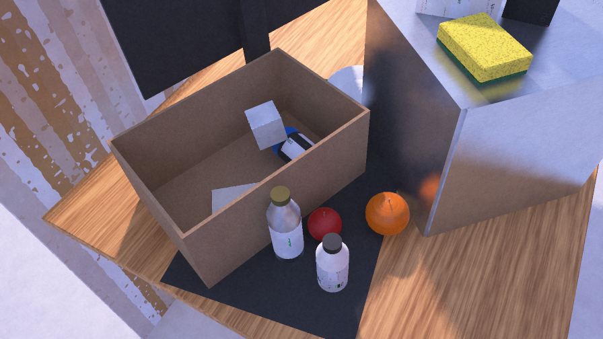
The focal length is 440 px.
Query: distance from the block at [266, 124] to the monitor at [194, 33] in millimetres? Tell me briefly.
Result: Estimated: 229 millimetres.
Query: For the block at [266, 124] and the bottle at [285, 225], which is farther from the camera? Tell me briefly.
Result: The block is the farther one.
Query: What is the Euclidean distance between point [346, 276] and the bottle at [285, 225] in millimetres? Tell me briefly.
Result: Estimated: 138 millimetres.
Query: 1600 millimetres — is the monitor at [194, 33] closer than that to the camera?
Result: Yes
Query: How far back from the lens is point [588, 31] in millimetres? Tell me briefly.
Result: Approximately 633 millimetres.
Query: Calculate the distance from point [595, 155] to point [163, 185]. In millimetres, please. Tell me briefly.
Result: They're about 794 millimetres apart.
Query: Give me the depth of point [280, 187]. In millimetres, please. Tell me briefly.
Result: 667 millimetres, roughly.
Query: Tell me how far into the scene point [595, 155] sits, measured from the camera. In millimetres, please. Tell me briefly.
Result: The camera is 736 millimetres from point [595, 155].
